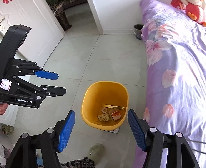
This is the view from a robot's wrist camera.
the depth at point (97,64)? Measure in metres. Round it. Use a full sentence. Point (97,64) has a depth from the camera of 1.03 meters.
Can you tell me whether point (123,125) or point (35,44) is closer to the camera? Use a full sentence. Of point (123,125) and point (35,44), the shallower in depth is point (123,125).
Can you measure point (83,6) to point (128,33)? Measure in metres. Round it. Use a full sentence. The estimated distance from point (128,33) to point (83,6) is 2.64 meters.
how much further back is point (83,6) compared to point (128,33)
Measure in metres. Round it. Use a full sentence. From the viewpoint, point (83,6) is farther than point (128,33) by approximately 1.36 meters.
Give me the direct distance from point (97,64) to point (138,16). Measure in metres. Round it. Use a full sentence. From point (97,64) to point (138,16) it is 0.78 meters.
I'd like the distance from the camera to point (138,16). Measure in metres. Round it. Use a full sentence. The depth at point (138,16) is 0.88 meters.
